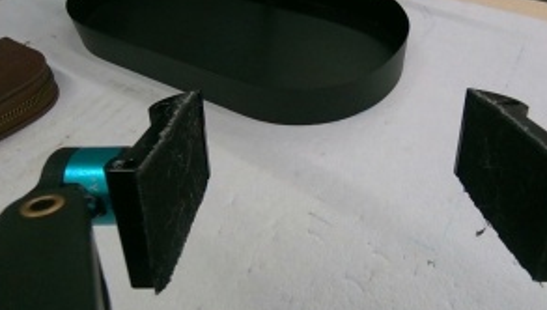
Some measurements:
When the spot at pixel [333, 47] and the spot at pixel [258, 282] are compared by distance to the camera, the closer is the spot at pixel [258, 282].
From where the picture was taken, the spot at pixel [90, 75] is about 320mm away.
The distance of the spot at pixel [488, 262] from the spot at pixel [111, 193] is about 175mm.
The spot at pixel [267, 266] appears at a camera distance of 197mm.
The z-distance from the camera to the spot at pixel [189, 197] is 102mm.
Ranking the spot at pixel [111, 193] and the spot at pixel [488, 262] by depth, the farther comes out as the spot at pixel [488, 262].
